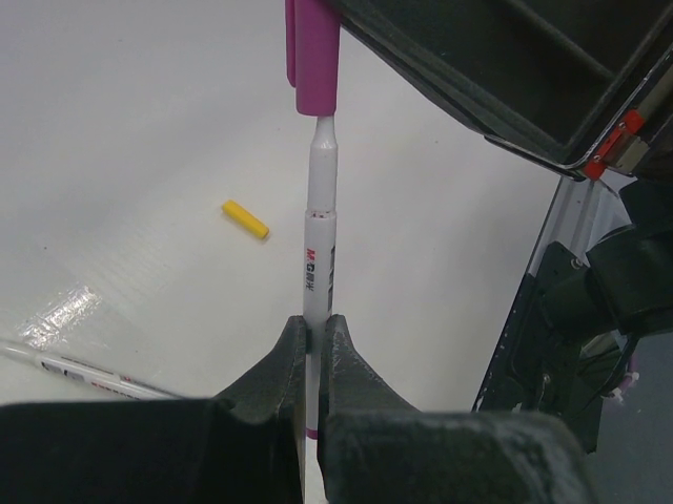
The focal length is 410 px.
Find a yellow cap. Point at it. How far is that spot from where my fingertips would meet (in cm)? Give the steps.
Where the fingertips would meet: pixel (319, 324), depth ≈ 14.8 cm
Yellow cap: pixel (232, 209), depth ≈ 33.3 cm
Ahead = object depth − fingertip depth = 33.3 − 14.8 = 18.5 cm
Right of the fingertips ≈ -8.0 cm
Down from the fingertips ≈ -6.2 cm
Distance = √(ahead² + right² + down²) = √(18.5² + (-8.0)² + (-6.2)²) = 21.1 cm
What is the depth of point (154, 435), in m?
0.032
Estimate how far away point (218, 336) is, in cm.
29.1
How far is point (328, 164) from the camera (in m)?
0.114
